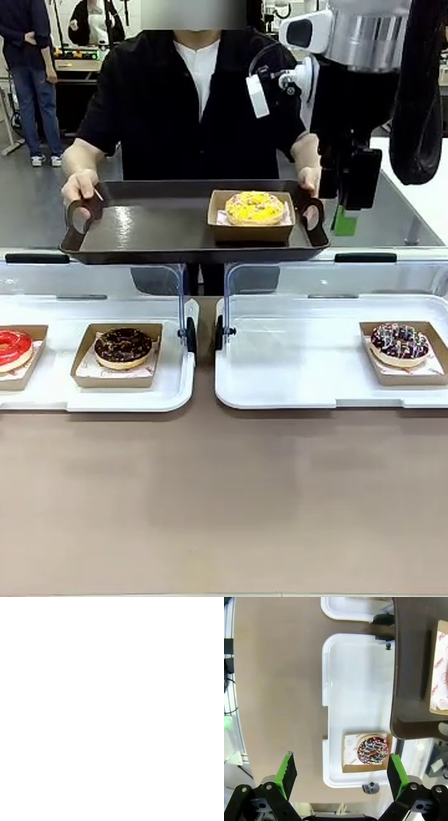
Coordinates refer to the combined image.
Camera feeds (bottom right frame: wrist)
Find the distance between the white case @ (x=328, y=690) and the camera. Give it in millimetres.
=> 421 mm
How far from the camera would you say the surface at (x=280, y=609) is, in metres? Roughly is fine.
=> 0.37 m
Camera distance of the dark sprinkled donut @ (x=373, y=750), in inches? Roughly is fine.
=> 18 in
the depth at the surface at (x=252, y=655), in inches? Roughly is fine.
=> 16 in
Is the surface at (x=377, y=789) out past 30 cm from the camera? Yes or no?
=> yes
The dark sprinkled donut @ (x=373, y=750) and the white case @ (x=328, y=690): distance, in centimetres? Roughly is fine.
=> 21 cm
